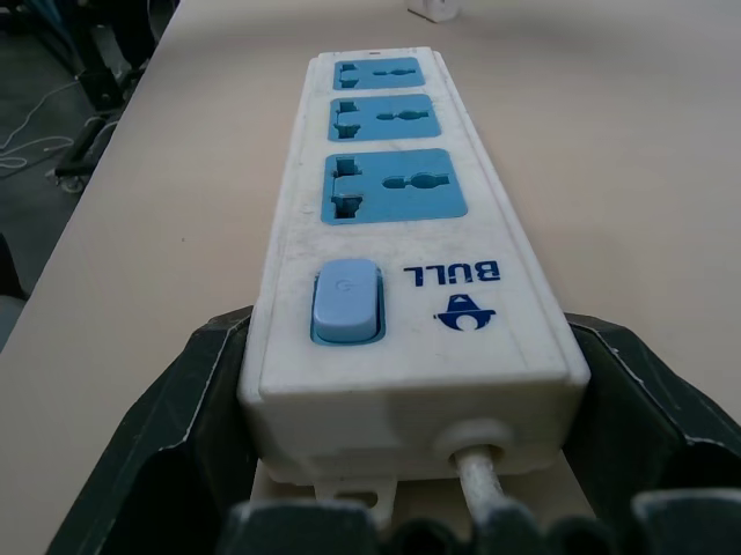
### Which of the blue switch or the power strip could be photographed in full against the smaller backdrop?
the blue switch

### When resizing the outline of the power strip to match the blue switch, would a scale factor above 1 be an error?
yes

